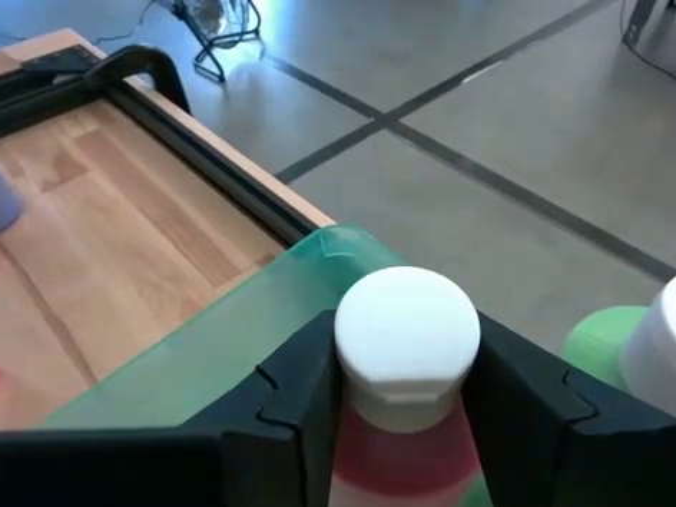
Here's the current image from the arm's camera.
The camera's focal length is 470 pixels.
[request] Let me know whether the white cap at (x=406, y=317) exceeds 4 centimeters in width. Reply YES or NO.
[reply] NO
